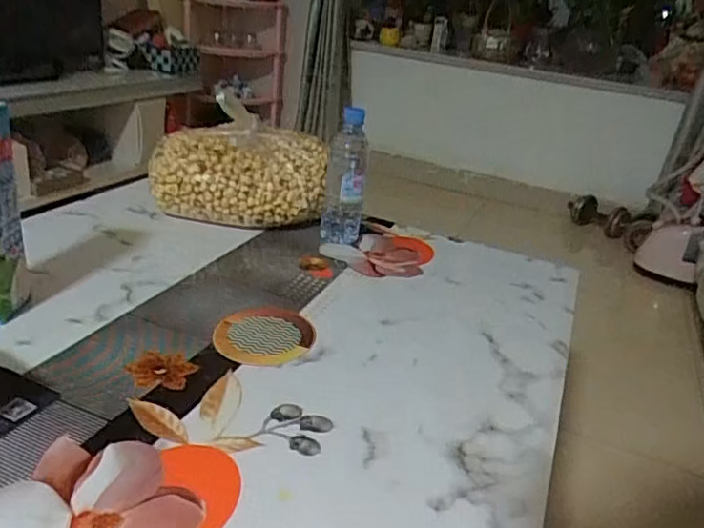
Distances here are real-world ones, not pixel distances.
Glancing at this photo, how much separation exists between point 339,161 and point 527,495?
59.4 cm

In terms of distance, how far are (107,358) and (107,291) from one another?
0.158 m

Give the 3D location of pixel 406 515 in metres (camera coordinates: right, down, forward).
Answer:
(0.044, 0.203, 0.486)

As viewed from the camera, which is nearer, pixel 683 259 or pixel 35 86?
pixel 35 86

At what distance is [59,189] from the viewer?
2234mm

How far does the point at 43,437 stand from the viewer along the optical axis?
517mm

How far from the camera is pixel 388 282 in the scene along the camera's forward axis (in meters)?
0.895

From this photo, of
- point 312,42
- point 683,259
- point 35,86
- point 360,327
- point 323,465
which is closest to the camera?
point 323,465

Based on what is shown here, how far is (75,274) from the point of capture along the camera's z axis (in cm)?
82.1

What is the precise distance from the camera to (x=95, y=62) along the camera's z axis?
98.18 inches

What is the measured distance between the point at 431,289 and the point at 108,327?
44.9 cm

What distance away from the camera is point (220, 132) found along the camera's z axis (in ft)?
3.356

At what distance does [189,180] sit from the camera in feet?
3.155

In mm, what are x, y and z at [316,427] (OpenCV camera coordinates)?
(-34, 155, 569)

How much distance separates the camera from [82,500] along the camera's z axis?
46.2 centimetres

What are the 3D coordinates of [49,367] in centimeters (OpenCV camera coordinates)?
(-30.6, 10.4, 60.7)

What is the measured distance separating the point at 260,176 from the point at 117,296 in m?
0.320

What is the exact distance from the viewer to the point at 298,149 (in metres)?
1.035

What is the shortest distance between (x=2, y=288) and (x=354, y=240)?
53.6cm

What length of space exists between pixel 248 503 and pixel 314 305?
1.139ft

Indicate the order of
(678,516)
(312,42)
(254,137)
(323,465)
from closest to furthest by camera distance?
(323,465) < (254,137) < (678,516) < (312,42)

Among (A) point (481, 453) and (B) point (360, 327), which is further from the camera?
(B) point (360, 327)

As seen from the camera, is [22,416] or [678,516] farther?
[678,516]
